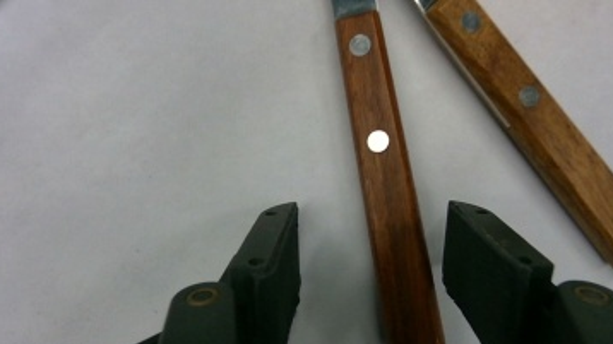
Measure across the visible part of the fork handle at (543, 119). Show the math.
Actual span ≈ 1.5 cm
Edges: (516, 142), (560, 107)
Span in the image = sqrt((560 - 516)^2 + (142 - 107)^2) = 56 px
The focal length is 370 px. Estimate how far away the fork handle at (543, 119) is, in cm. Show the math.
Depth = focal length * actual span / span in the image = 370 * 1.5 / 56 = 9.9 cm
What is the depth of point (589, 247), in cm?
11.7
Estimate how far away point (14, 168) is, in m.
0.106
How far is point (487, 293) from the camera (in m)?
0.076
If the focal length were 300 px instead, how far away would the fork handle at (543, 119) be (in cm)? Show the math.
Depth = focal length * actual span / span in the image = 300 * 1.5 / 56 = 8.0 cm
